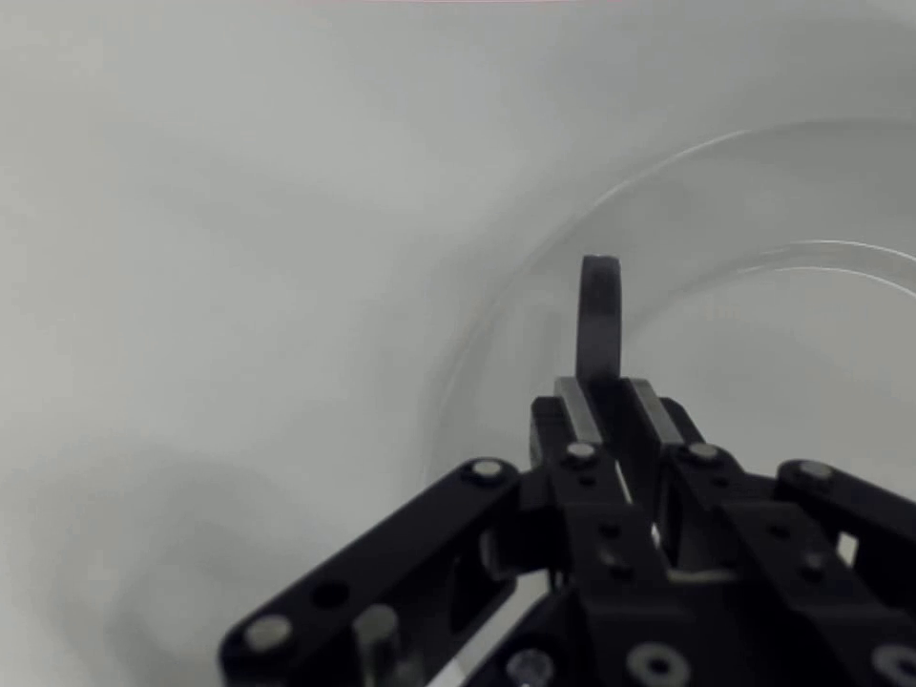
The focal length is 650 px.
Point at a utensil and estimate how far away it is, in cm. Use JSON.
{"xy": [599, 315], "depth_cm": 17.1}
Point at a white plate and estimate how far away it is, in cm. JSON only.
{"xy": [828, 382], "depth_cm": 22.7}
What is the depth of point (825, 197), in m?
0.20
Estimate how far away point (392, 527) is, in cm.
10.4
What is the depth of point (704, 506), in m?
0.11
